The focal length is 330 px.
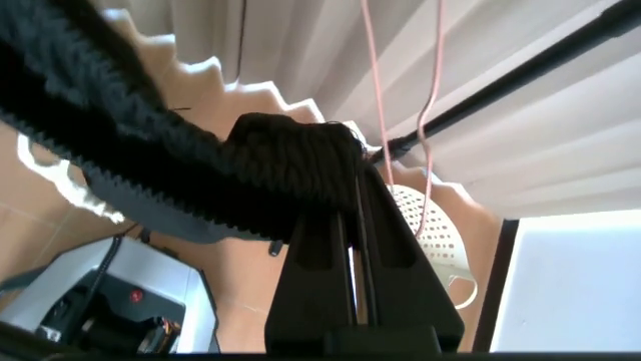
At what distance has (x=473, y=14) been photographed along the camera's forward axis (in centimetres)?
72.1

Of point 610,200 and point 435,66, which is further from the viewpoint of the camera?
point 610,200

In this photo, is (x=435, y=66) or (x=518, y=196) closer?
(x=435, y=66)

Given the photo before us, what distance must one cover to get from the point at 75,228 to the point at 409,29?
1.204m

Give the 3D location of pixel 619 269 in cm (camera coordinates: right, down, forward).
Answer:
(99.1, 30.0, 106.5)

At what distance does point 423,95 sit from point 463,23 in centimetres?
28.1

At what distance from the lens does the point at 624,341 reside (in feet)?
3.195

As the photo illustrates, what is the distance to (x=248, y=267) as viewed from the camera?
47.64 inches

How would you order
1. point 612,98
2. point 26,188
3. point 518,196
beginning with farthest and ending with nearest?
point 518,196, point 26,188, point 612,98

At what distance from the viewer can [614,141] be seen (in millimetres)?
893

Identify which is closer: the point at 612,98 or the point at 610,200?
the point at 612,98

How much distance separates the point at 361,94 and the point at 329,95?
0.140 m

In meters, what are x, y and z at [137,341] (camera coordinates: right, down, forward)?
(-0.486, 0.434, 0.853)

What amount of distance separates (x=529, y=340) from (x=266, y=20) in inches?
57.74

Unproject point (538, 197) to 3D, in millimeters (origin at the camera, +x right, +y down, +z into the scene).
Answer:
(890, 75, 1315)

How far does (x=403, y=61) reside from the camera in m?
0.927

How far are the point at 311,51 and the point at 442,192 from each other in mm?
924

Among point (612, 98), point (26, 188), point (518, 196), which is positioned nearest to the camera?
point (612, 98)

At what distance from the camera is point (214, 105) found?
4.268 ft

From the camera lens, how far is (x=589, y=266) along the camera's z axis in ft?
3.765

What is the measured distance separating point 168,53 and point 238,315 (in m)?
1.049

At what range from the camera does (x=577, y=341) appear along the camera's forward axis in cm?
108.2

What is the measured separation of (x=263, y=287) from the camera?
1.211 meters
